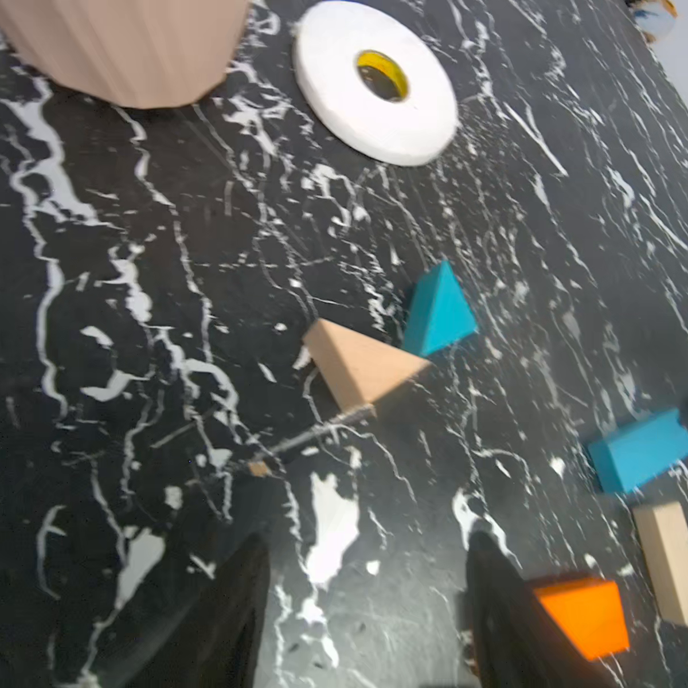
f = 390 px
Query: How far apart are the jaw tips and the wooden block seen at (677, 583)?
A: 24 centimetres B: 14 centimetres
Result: A: 24 centimetres
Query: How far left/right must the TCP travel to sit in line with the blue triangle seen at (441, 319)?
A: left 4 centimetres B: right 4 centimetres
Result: B: right 4 centimetres
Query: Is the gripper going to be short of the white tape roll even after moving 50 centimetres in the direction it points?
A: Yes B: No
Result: B: No
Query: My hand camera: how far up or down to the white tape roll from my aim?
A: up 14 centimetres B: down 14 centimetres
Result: A: up 14 centimetres
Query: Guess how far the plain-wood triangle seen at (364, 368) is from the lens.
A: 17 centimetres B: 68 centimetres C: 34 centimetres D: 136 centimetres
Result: A: 17 centimetres
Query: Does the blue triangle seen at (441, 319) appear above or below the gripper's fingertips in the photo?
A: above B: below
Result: A: above
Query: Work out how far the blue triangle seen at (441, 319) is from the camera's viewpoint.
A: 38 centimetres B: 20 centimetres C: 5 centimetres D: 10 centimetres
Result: B: 20 centimetres
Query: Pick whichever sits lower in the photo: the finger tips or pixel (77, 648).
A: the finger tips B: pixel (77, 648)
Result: B: pixel (77, 648)
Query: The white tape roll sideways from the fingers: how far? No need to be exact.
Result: Left 1 centimetre.
